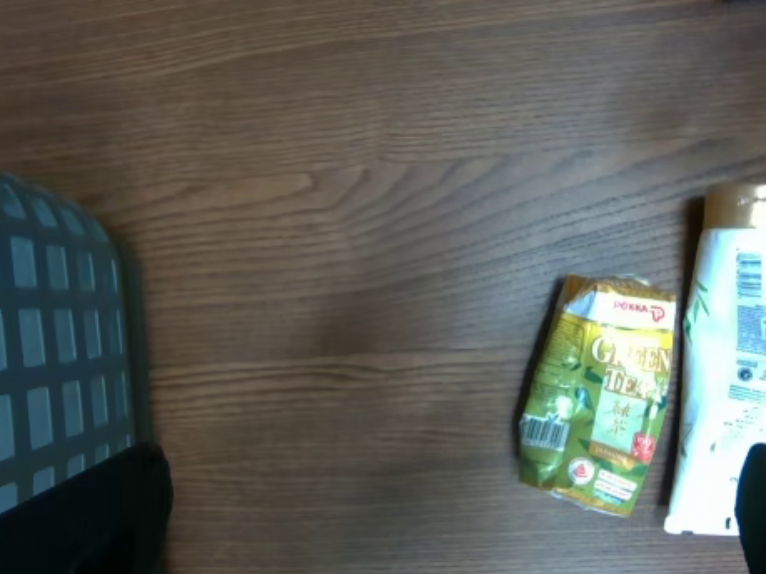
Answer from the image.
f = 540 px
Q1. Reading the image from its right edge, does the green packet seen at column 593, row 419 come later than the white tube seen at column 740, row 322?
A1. yes

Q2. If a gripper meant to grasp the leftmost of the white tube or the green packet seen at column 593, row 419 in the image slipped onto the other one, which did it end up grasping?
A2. the white tube

